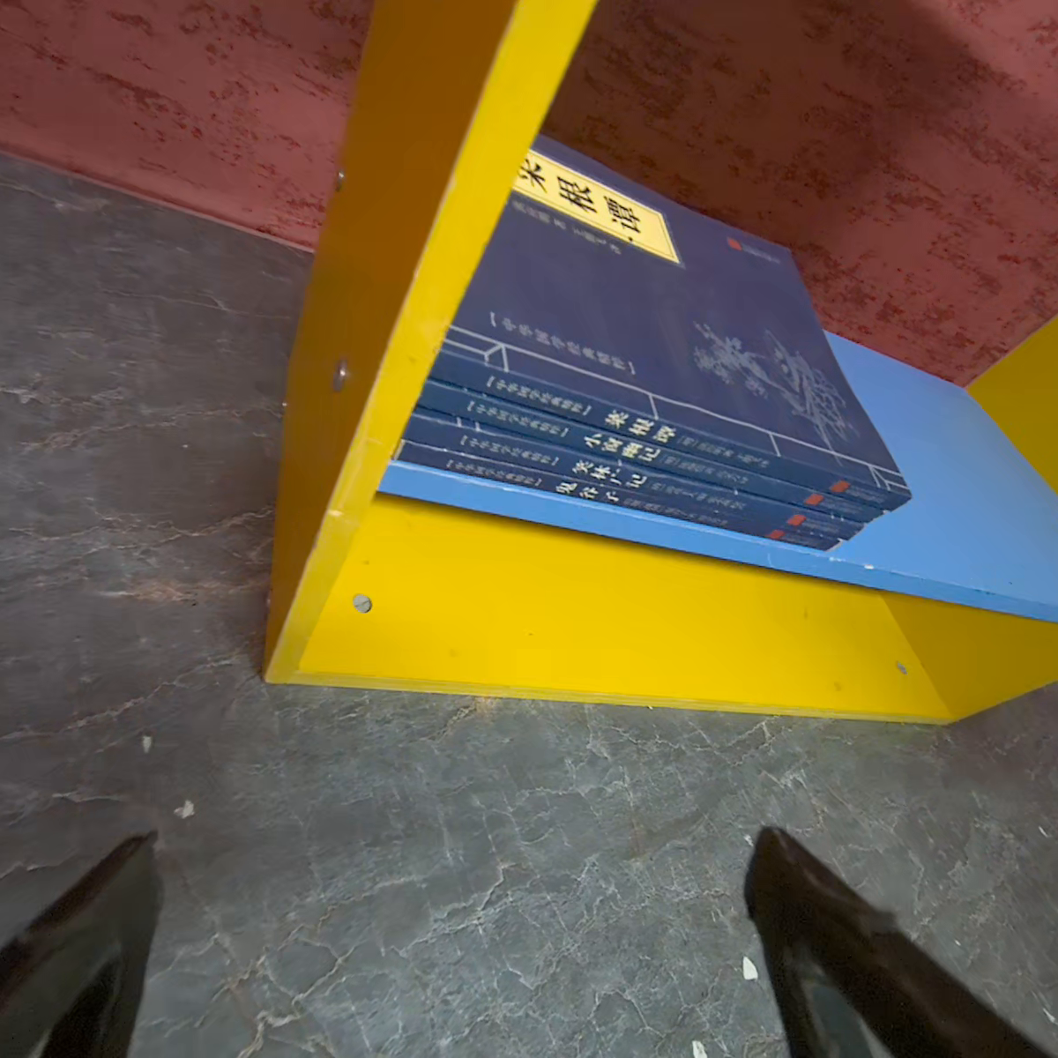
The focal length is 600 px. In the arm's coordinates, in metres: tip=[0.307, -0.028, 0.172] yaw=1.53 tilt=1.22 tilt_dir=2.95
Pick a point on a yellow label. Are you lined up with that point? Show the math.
Yellow label: at (562, 189)
Going straight down, the gripper lands at: (269, 990)
Offset right in the picture ≈ 0.035 m
Offset up in the picture ≈ 0.209 m
Picture right, in the arm's axes = (cos(yaw), sin(yaw)) = (cos(1.53), sin(1.53)) = (0.041, 0.999)
Picture up, in the arm's axes = (-sin(yaw), cos(yaw)) = (-0.999, 0.041)
Move = offset right × picture right + offset up × picture up = 0.035 × (0.041, 0.999) + 0.209 × (-0.999, 0.041) = (-0.207, 0.044) m
Goal = tip + move = (0.307, -0.028) + (-0.207, 0.044) = (0.100, 0.016) m
Distance to move = √((-0.207)² + 0.044²) = 0.212 m
Lined up (within 0.02 m)? 0.212 ≥ 0.02, so no
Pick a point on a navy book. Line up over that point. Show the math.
Navy book: at (633, 321)
Going straight down, the gripper lands at: (269, 990)
Offset right in the picture ≈ 0.056 m
Offset up in the picture ≈ 0.149 m
Picture right, in the arm's axes = (cos(yaw), sin(yaw)) = (cos(1.53), sin(1.53)) = (0.041, 0.999)
Picture up, in the arm's axes = (-sin(yaw), cos(yaw)) = (-0.999, 0.041)
Move = offset right × picture right + offset up × picture up = 0.056 × (0.041, 0.999) + 0.149 × (-0.999, 0.041) = (-0.147, 0.062) m
Goal = tip + move = (0.307, -0.028) + (-0.147, 0.062) = (0.160, 0.034) m
Distance to move = √((-0.147)² + 0.062²) = 0.160 m
Lined up to begin with (within 0.02 m)? 0.160 ≥ 0.02, so no
